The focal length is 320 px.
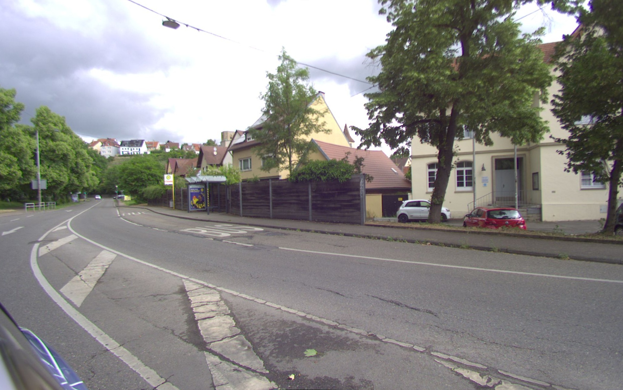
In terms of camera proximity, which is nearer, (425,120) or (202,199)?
(425,120)

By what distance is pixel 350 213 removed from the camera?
541 inches

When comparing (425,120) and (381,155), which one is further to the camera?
(381,155)

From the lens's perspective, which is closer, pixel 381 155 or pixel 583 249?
pixel 583 249

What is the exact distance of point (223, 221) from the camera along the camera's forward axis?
17.7 meters

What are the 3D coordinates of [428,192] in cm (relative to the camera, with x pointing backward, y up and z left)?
(-2440, 10, -917)

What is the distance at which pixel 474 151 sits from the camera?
20871mm

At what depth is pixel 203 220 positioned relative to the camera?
19105mm

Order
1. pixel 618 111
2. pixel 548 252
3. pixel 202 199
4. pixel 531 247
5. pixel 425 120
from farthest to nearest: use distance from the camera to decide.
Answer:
pixel 202 199 > pixel 425 120 > pixel 618 111 > pixel 531 247 > pixel 548 252

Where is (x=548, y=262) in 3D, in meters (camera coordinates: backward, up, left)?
(-6.71, -1.38, -5.01)

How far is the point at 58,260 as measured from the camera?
318 inches

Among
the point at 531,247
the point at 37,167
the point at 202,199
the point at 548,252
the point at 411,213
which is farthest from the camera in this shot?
the point at 37,167

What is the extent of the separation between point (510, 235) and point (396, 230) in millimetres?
3381

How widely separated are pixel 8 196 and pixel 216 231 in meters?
73.8

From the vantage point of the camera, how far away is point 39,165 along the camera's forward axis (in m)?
43.0

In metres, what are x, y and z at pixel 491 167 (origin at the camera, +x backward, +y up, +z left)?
(-22.83, 1.79, -13.02)

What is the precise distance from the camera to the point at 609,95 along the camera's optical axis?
788cm

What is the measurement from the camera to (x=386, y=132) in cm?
1546

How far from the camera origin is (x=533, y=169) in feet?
70.2

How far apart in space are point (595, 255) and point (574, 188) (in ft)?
51.6

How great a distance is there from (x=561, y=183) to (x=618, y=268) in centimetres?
1631

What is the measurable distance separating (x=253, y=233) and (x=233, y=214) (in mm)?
8733

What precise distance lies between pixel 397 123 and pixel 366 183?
19.2 ft
